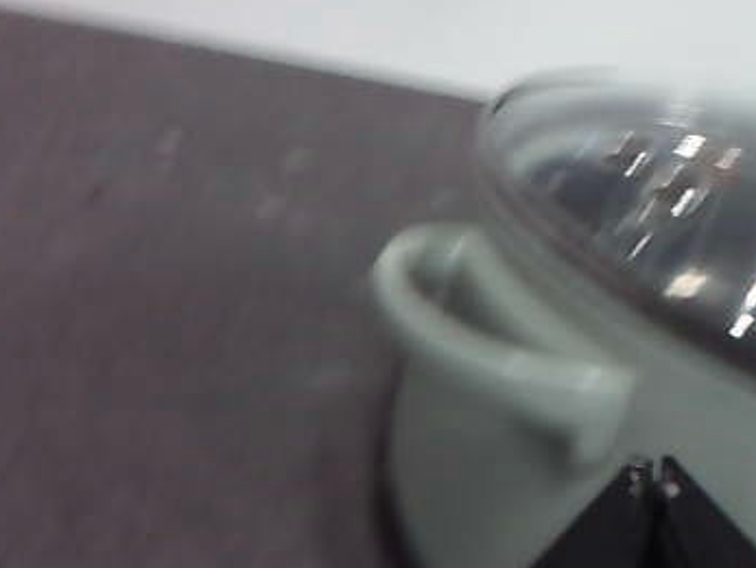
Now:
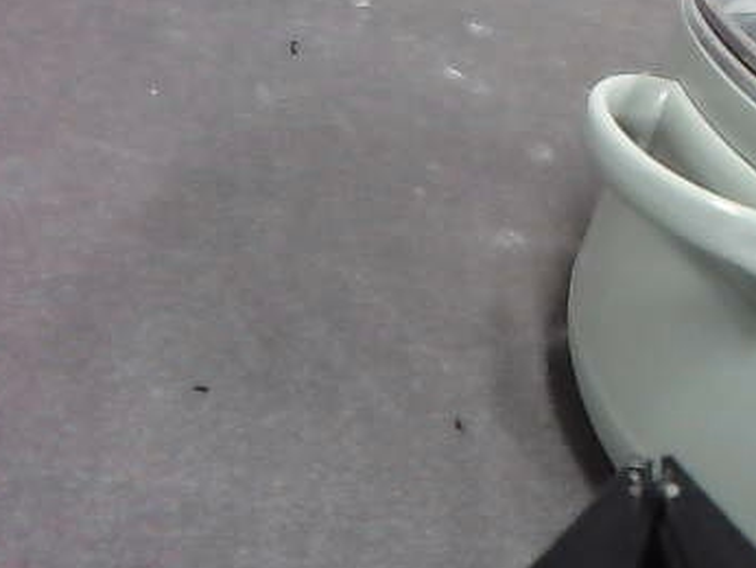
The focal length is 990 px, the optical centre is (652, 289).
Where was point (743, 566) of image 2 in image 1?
on the gripper
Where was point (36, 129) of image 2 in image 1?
out of view
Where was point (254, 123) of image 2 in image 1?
[49, 281]
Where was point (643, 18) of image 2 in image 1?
[468, 137]
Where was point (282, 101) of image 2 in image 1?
[81, 255]
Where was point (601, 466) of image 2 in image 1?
out of view
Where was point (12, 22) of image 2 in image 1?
out of view
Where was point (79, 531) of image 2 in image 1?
out of view
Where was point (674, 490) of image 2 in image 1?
on the gripper
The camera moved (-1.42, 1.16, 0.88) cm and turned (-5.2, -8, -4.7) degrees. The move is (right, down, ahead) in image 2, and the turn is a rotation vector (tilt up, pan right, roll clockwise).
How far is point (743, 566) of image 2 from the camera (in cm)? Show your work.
In image 1: it moves with the camera, so can't triangulate
Depth by eye ≈ 9.8 cm
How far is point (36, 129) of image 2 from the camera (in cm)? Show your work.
In image 1: out of view, so can't triangulate
Depth by eye ≈ 35.2 cm
